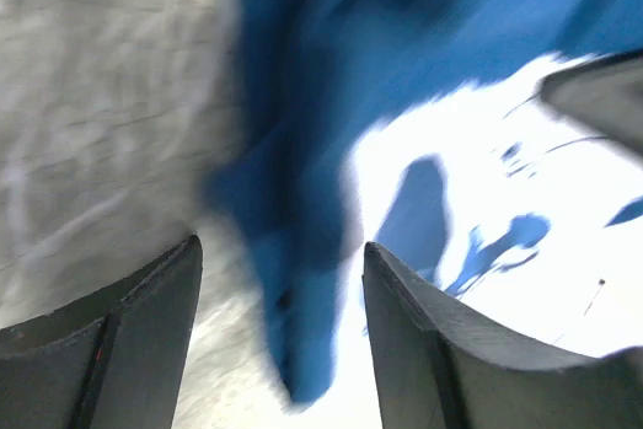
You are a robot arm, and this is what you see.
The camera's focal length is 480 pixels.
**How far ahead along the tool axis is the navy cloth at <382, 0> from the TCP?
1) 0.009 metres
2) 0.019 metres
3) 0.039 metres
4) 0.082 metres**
3)

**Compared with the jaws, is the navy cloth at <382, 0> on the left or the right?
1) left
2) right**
2)

